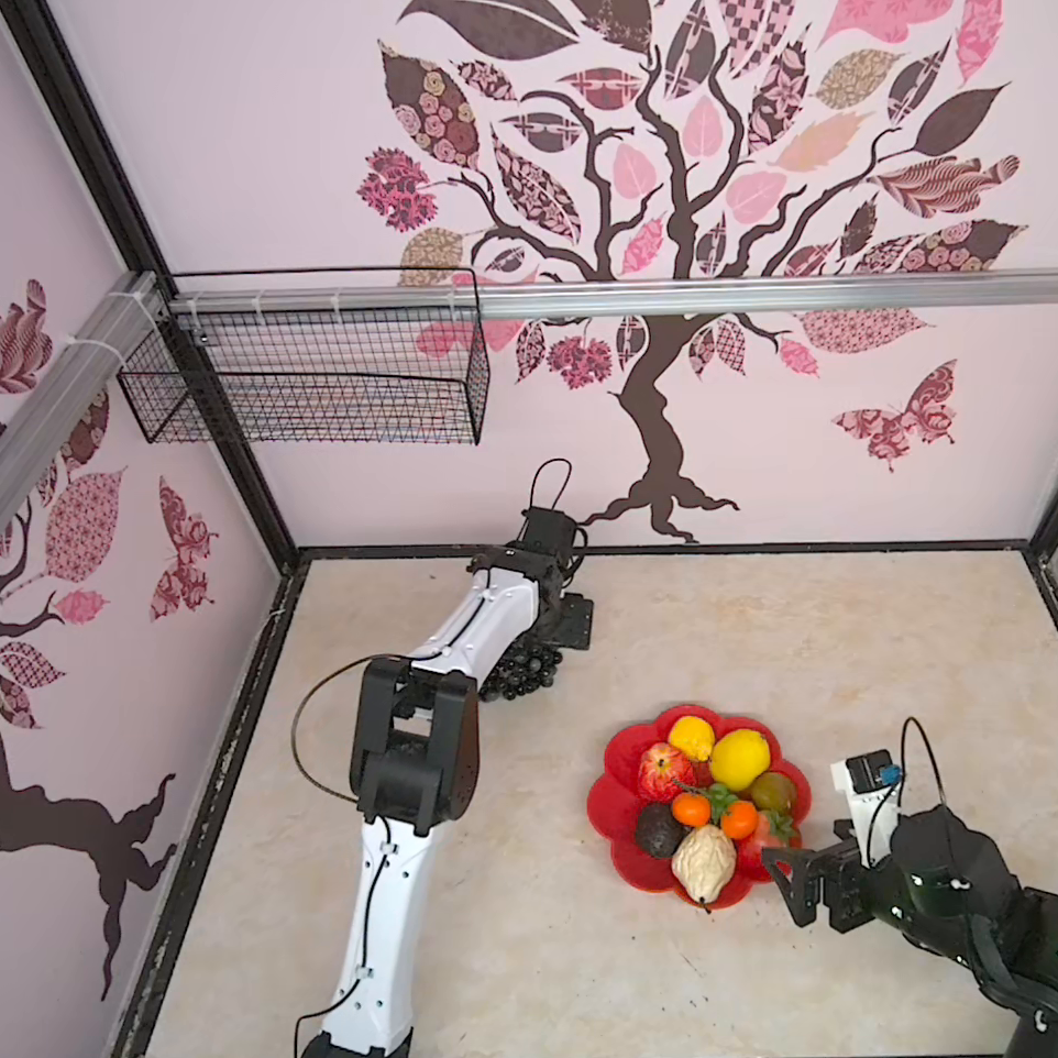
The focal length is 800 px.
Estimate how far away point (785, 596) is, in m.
1.18
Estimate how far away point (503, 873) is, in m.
0.91
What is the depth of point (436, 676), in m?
0.66
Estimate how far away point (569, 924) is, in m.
0.88
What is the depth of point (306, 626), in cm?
114.6
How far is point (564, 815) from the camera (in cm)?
95.9
